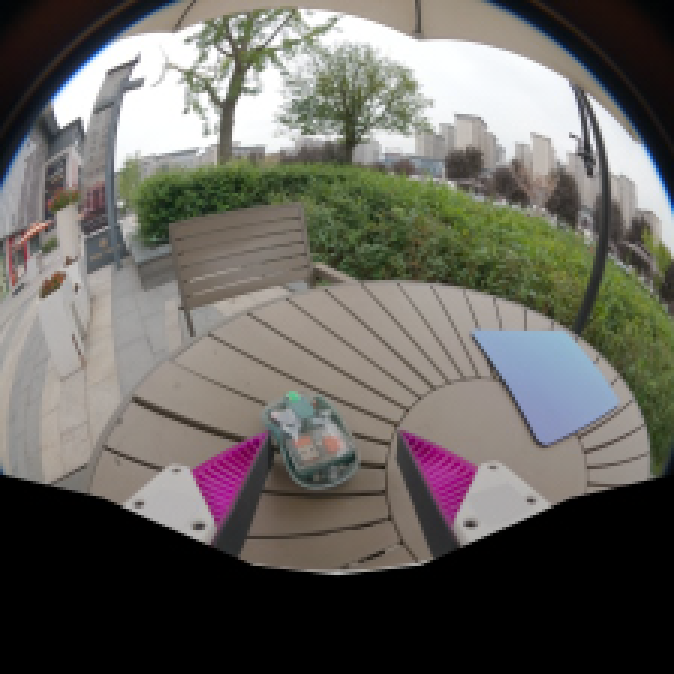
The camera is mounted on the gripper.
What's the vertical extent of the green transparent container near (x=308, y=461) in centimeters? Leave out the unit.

3.0

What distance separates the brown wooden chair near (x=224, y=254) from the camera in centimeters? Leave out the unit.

75.6

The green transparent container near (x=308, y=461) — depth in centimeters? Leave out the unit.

16.6

